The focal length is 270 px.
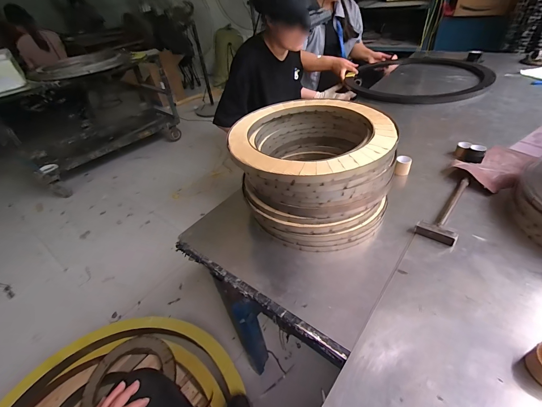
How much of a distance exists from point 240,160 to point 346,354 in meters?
0.344

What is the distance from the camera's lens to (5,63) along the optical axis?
184.9 centimetres

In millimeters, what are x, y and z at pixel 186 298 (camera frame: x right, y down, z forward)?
(-440, 491, 1392)

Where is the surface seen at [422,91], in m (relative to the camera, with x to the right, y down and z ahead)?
(0.700, -0.520, 1.245)

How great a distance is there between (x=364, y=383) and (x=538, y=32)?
2.424 meters

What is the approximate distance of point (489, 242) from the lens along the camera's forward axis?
0.528m

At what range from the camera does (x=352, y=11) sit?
156.0 cm

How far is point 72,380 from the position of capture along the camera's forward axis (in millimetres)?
1030

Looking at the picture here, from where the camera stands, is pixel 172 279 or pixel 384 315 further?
pixel 172 279

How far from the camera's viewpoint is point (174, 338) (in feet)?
3.475

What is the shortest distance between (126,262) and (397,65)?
6.423 ft

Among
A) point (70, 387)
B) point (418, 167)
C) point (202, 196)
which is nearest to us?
point (418, 167)

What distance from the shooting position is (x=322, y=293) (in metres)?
0.488

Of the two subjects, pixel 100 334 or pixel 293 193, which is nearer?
pixel 293 193

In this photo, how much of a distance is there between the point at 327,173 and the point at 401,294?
0.250m

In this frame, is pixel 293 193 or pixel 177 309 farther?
pixel 177 309

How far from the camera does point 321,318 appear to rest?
1.479 ft

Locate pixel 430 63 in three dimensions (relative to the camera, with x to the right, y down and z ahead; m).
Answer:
(0.831, -0.729, 1.400)

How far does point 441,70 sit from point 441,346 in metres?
1.391

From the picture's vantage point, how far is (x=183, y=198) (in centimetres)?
207.3

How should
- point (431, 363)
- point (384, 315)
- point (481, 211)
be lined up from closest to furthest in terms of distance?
point (431, 363), point (384, 315), point (481, 211)

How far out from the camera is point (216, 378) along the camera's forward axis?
949 mm

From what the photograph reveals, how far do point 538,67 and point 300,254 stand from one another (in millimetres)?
1473
